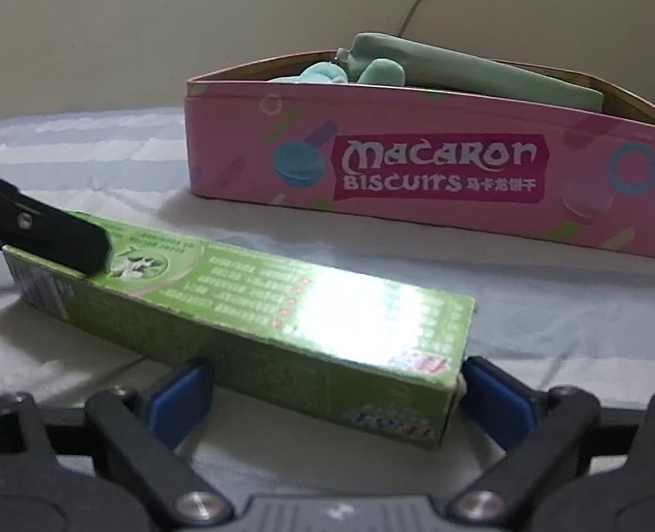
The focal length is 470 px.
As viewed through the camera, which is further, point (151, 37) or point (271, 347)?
point (151, 37)

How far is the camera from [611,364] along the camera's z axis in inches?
6.20

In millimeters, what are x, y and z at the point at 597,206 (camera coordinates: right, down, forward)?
(144, -31, 222)

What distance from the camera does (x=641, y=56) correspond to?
0.44 m

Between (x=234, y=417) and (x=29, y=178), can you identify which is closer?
(x=234, y=417)

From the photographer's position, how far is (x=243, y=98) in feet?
0.78

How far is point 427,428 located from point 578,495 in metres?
0.07

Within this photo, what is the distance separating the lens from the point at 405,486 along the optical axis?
0.12m

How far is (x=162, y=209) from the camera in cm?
26.6

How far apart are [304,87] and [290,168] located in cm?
4.6

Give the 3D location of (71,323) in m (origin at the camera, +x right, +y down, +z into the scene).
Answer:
(-0.107, 0.025, 0.175)

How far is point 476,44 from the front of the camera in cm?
47.7

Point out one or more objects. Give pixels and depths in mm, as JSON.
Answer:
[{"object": "tin", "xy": [431, 173], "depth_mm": 238}, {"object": "carton", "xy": [266, 313], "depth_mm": 129}]

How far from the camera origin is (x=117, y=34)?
507 millimetres

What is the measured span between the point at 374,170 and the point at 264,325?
0.468 feet

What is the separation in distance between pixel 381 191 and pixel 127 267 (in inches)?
5.74

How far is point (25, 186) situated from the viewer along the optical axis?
0.31 meters

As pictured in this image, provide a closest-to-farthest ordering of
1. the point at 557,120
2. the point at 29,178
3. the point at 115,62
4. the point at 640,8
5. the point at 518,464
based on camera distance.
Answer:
the point at 518,464
the point at 557,120
the point at 29,178
the point at 640,8
the point at 115,62
